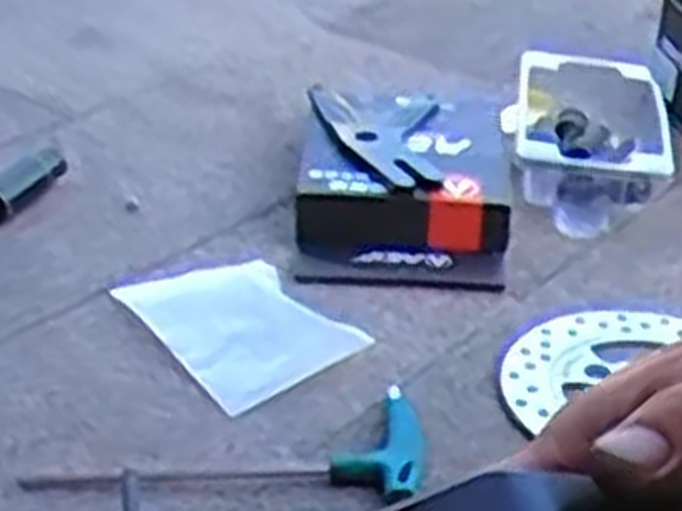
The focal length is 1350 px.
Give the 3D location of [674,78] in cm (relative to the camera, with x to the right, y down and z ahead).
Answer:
(26.9, -14.3, 108.4)

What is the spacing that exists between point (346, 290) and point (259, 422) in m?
0.136

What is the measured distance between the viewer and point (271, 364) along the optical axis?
755 millimetres

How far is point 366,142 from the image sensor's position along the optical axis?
36.73 inches

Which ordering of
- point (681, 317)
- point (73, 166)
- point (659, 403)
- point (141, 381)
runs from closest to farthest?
point (659, 403), point (141, 381), point (681, 317), point (73, 166)

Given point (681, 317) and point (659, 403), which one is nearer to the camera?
point (659, 403)

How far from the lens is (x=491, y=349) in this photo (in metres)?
0.801

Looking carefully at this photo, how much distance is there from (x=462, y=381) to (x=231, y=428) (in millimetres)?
136

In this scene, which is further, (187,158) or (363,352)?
(187,158)

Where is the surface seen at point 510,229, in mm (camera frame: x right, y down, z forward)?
(112, -17, 895)

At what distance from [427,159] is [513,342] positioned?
0.560ft

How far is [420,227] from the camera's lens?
881mm

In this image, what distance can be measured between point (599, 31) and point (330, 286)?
60.1cm

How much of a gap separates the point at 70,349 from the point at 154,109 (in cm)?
30.9

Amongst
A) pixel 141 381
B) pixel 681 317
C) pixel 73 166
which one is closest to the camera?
pixel 141 381

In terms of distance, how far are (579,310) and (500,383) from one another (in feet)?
0.327

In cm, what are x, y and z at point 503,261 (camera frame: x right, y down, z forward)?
(10.6, 0.4, 87.7)

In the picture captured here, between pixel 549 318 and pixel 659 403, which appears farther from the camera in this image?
pixel 549 318

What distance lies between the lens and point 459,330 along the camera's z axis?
817mm

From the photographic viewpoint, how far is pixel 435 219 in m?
0.882

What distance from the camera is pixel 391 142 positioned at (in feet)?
3.053

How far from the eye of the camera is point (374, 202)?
34.88 inches

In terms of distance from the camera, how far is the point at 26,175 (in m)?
0.925
